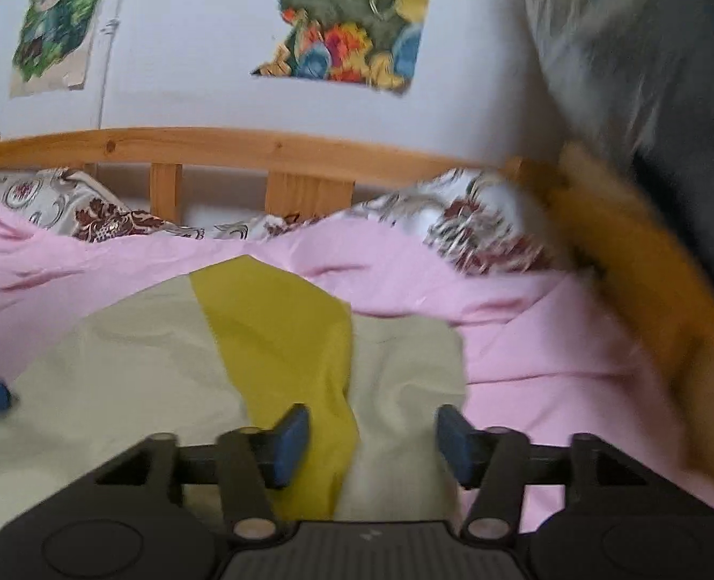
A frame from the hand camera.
Question: What's the distance from my viewpoint to point (x=539, y=243) in centimetres? Round it. Number only.
Answer: 33

Question: Not the pixel distance, the real one: how far is point (x=409, y=220) from point (x=205, y=196) in centimetres? Round it. Number only.
Answer: 34

Question: How far from the camera would you say point (x=198, y=55) is in centimetres? Round it. Number only.
Answer: 52

